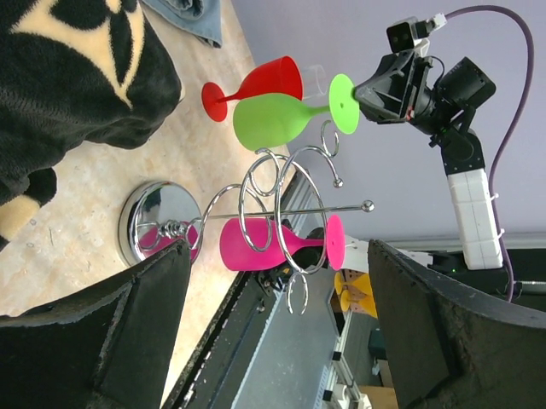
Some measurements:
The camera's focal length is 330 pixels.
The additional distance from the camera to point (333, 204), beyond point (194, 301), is 49cm.
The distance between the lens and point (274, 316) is 75cm.
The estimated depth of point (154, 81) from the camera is 31cm.
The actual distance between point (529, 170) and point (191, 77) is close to 79cm.
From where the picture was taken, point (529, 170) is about 78cm away.
